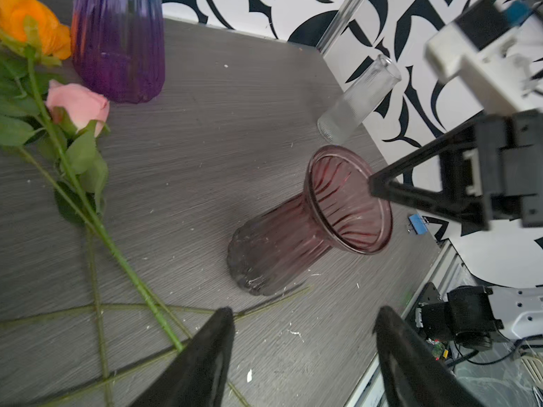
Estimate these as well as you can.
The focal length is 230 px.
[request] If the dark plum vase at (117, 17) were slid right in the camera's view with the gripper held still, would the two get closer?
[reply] Yes.
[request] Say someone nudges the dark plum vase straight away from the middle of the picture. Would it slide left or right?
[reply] Left.
